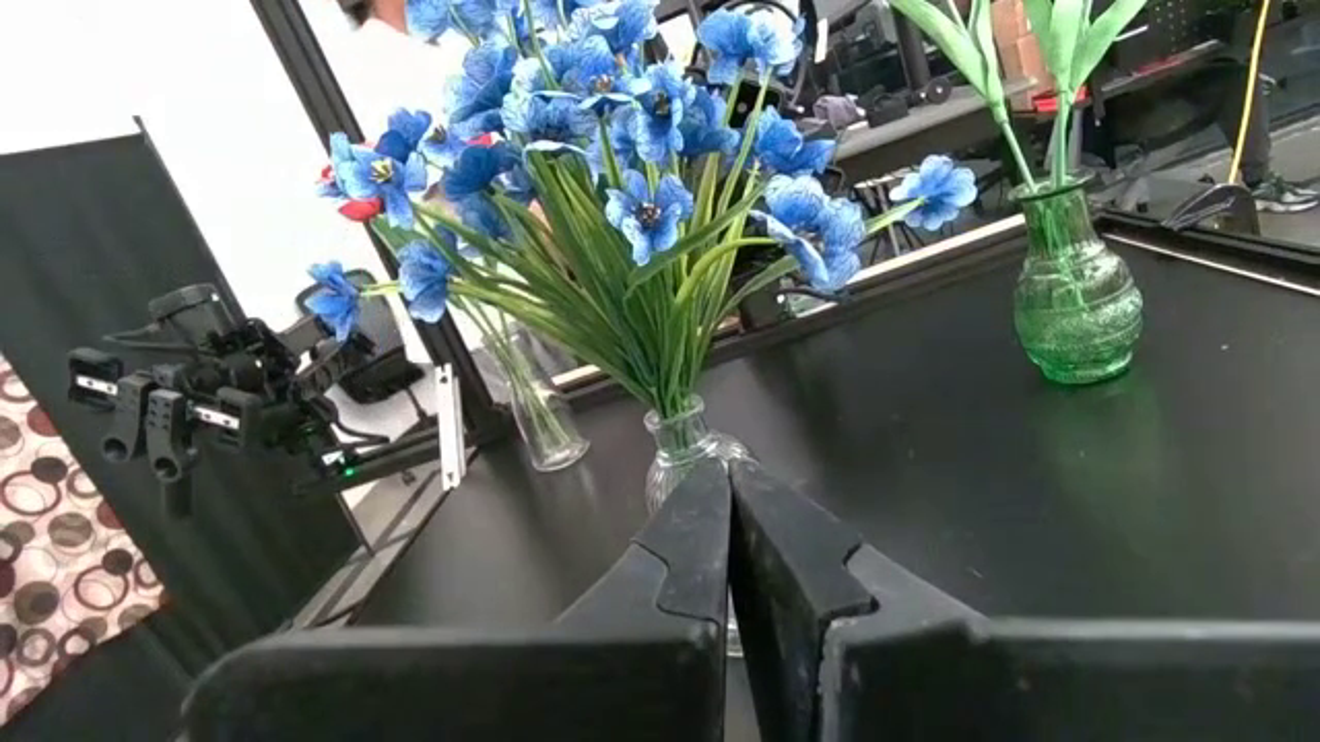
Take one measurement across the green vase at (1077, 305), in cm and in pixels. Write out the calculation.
Real size: about 13.2 cm
Edge pixels: (1074, 182), (1080, 384)
Apparent size = sqrt((1080 - 1074)^2 + (384 - 182)^2) = 202 px
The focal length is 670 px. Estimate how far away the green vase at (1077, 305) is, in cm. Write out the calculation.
Depth = focal length * real size / apparent size = 670 * 13.2 / 202 = 43.8 cm
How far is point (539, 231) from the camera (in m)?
0.27
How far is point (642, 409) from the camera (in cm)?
71.9
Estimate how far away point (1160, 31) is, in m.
2.17
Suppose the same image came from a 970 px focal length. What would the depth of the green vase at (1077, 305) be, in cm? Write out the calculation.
Depth = focal length * real size / apparent size = 970 * 13.2 / 202 = 63.4 cm
